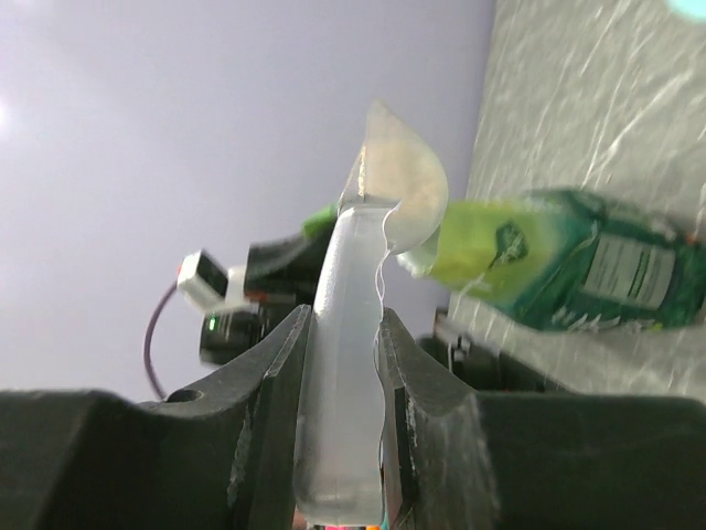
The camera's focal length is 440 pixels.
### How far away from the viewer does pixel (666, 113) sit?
388 mm

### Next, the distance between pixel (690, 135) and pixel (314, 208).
603 mm

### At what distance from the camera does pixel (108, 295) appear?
793 mm

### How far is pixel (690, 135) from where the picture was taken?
361 mm

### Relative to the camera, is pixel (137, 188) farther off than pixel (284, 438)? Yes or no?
Yes

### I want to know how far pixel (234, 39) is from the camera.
802 mm

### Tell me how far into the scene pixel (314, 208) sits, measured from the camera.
840 mm

